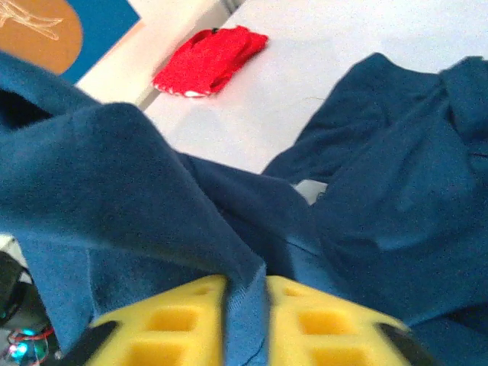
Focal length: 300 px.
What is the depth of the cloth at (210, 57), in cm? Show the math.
True size ≈ 20.4 cm
Opposite edges: (173, 94), (243, 26)
Size in the image = √((243 - 173)² + (94 - 26)²) = 98 px
Depth = focal length · true size / size in the image = 300 · 20.4 / 98 = 62.4 cm
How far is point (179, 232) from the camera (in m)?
0.083
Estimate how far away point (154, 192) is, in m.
0.083
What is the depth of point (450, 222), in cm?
24.1
